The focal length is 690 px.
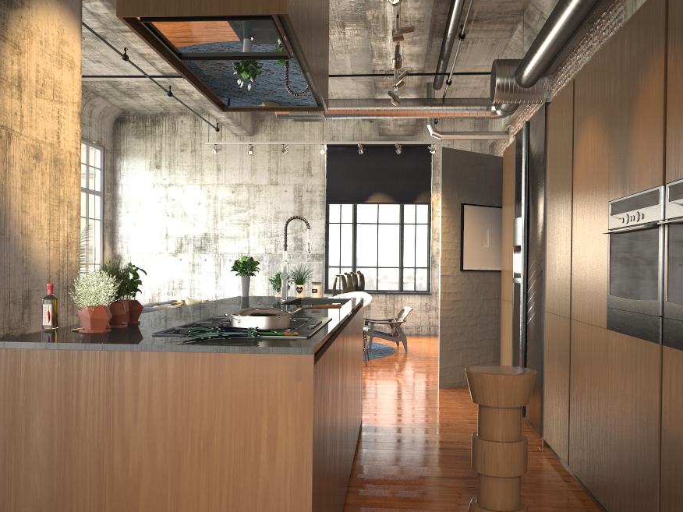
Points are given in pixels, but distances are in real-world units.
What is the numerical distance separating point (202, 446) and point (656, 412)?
2.29 m

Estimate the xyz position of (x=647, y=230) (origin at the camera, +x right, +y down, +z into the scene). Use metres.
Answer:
(1.62, -0.14, 3.65)

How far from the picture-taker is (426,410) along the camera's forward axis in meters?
7.53

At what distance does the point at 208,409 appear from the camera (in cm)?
256

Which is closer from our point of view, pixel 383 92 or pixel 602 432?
pixel 602 432

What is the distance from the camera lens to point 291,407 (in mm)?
2537

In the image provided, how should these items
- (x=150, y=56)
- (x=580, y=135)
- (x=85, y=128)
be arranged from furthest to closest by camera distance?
(x=85, y=128), (x=150, y=56), (x=580, y=135)

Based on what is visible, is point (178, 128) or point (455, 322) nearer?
point (455, 322)

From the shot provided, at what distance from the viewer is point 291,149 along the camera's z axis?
16499mm

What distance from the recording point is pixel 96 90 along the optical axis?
1477 centimetres

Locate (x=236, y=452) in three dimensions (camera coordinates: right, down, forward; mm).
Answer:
(-390, 730, 2549)

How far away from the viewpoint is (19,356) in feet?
8.59

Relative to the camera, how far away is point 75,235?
22.2 feet

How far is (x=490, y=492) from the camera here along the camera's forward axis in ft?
12.8

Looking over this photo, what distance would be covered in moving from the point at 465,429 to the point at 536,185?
243 cm

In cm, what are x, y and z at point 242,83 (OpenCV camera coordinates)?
(-52, -91, 369)

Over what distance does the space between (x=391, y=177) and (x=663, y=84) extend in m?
12.9

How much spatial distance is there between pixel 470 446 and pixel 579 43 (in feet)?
17.2

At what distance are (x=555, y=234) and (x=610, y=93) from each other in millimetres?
1629

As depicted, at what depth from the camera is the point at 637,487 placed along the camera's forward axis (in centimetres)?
371

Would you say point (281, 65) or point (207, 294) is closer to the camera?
point (281, 65)

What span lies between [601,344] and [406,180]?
476 inches

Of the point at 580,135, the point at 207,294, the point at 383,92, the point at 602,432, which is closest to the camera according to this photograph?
the point at 602,432
